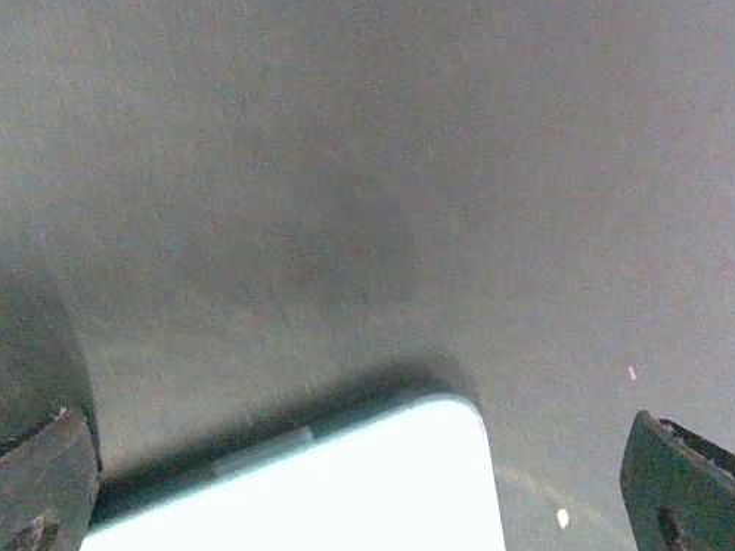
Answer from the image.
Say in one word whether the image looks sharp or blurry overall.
Blurry
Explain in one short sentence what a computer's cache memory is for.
It keeps frequently used data close to the processor so it can be accessed faster.
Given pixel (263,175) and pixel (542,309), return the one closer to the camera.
Pixel (263,175)
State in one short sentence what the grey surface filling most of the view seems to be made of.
It seems to be made of a smooth, hard material with faint streaks, possibly brushed metal or laminate.
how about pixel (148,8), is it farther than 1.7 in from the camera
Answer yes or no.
Yes
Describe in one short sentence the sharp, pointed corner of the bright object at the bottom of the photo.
The corner of that bright object is actually rounded, not sharp and pointed.
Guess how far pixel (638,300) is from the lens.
5.4 in
